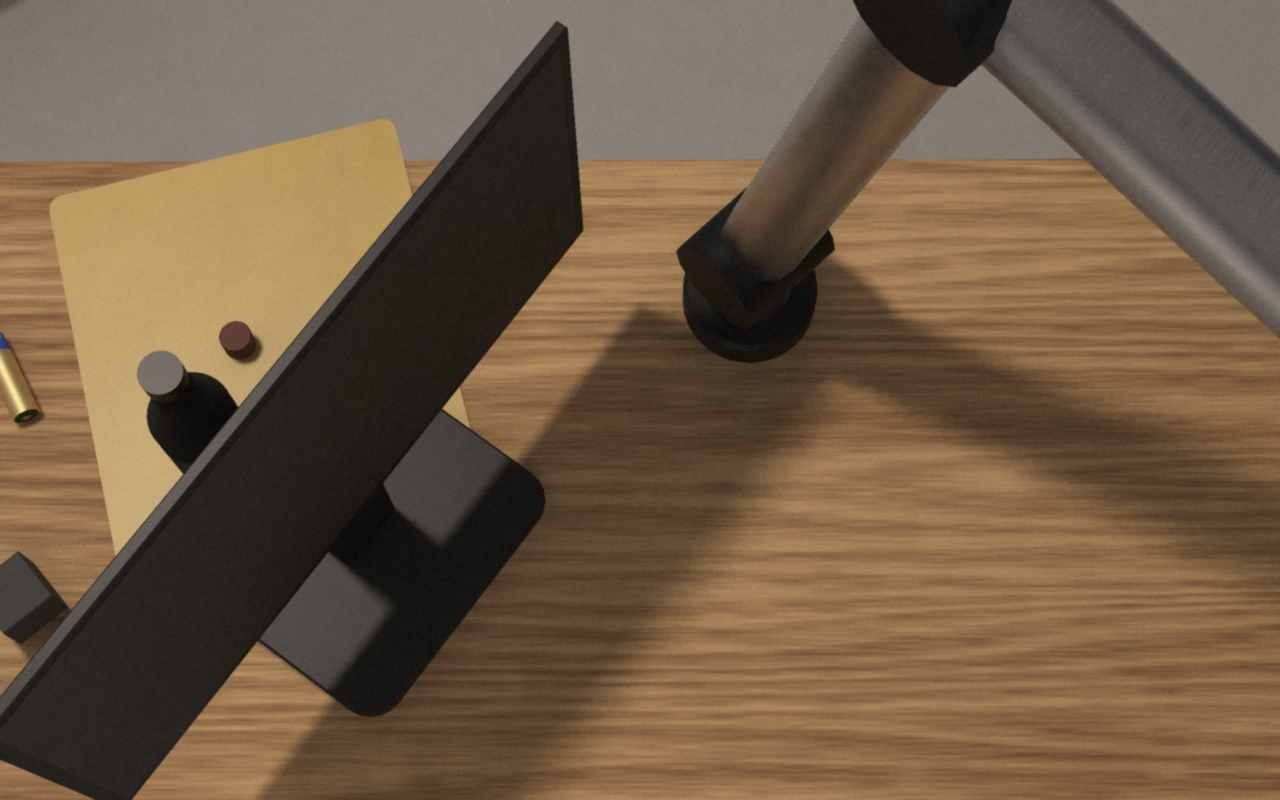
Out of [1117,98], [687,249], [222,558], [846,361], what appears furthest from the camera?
[846,361]

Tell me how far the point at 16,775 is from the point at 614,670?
0.439m

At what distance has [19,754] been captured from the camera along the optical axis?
1.133 m

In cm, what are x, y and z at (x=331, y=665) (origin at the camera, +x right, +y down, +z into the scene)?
(-22.5, 19.4, 151.2)

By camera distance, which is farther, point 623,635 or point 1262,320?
point 623,635

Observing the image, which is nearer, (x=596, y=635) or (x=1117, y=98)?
(x=1117, y=98)

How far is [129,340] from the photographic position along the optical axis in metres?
1.595

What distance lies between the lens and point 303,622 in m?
1.521

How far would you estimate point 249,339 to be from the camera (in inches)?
61.93

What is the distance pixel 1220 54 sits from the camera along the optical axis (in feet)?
8.586

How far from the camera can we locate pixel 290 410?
1174mm

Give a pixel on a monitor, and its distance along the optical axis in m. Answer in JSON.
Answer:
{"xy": [330, 477], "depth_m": 1.319}

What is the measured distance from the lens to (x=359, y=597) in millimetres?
1526

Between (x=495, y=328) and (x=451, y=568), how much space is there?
0.199m

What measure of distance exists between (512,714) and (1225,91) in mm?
1501

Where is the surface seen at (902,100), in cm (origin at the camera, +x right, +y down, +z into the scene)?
(13.4, -15.2, 105.5)

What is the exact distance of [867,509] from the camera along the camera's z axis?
1557 mm

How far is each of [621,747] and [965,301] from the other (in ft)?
1.424
